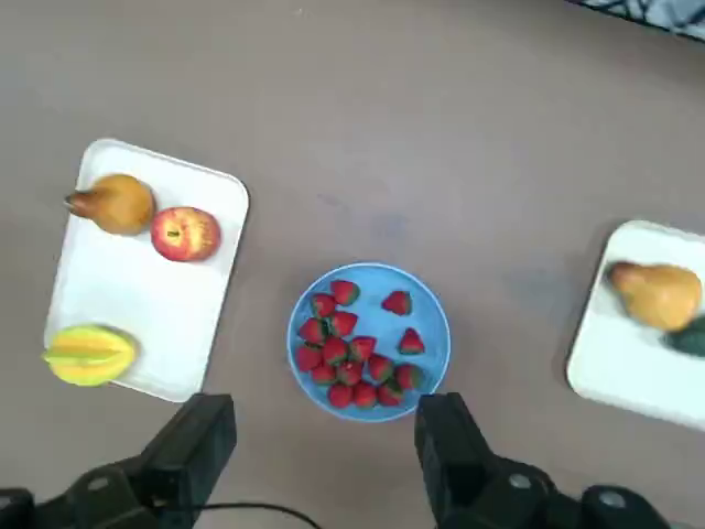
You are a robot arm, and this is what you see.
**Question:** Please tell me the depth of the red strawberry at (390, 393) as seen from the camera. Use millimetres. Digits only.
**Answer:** 517

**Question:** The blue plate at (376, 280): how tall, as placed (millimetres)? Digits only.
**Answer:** 21

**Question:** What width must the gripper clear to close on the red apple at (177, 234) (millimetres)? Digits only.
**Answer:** 78

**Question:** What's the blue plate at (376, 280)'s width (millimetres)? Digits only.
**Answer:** 198

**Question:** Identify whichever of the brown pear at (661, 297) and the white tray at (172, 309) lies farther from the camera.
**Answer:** white tray

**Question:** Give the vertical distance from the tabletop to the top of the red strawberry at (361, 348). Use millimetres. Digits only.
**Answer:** 33

